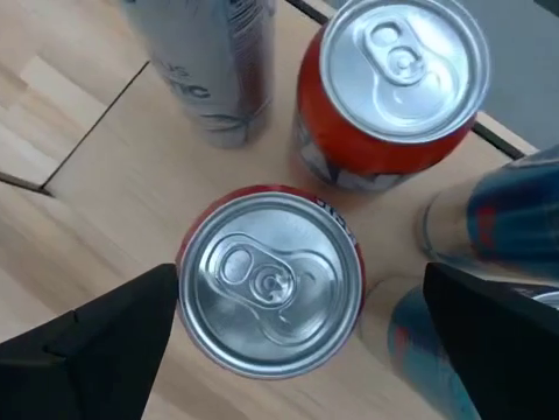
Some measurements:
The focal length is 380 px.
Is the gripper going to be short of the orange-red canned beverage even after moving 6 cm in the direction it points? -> no
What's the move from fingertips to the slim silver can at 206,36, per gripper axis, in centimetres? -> left by 3.1 cm, up by 6.6 cm and forward by 3.6 cm
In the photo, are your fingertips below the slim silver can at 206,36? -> yes
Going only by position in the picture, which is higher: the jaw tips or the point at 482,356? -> the jaw tips
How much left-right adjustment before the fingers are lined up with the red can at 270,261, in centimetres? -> left by 1.0 cm
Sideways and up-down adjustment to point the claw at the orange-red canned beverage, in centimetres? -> right by 3.0 cm and up by 5.5 cm
